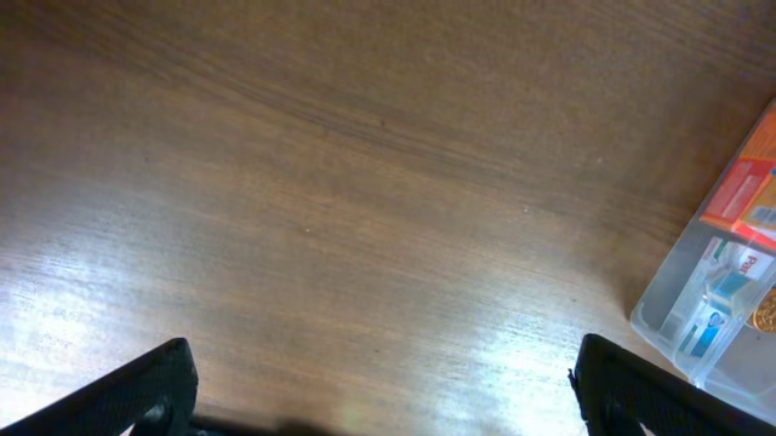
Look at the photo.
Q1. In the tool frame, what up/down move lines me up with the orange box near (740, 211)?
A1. down 7.6 centimeters

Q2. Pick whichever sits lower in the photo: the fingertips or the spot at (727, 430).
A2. the spot at (727, 430)

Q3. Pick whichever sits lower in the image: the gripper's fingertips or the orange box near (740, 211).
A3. the gripper's fingertips

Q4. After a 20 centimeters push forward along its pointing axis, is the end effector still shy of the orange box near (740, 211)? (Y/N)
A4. Y

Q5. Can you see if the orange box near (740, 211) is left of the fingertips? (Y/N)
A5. N

